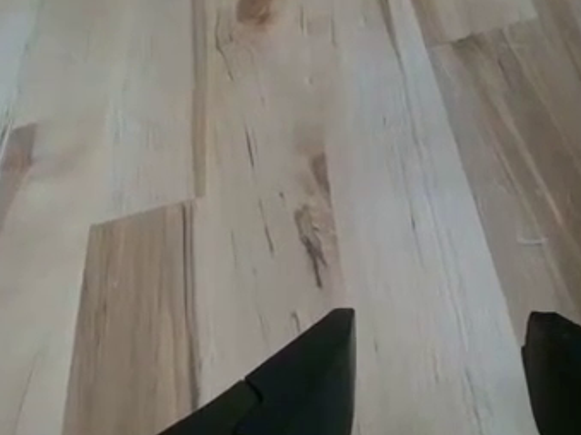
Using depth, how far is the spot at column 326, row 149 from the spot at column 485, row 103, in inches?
2.2
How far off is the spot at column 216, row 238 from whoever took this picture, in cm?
19.2
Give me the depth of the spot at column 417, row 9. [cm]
22.2
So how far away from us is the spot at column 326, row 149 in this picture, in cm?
19.7
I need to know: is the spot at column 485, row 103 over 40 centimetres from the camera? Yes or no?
no
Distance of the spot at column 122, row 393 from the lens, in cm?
17.2
